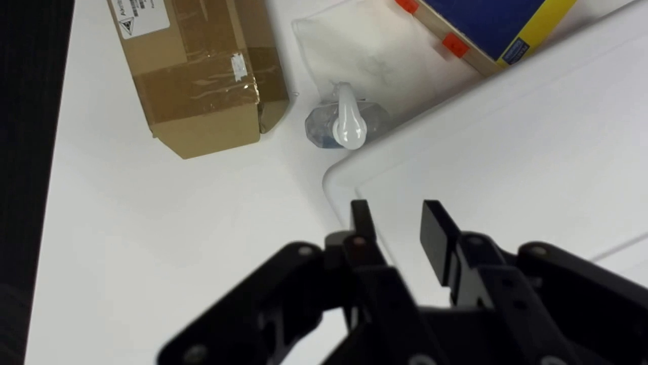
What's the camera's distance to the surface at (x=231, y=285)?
18.5 inches
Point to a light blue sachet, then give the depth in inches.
I'd need a view that shows the light blue sachet, and this one doesn't.
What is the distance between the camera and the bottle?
9.8 inches
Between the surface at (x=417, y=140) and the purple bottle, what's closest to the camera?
I can't see the purple bottle here.
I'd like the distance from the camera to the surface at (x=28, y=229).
50.6 inches
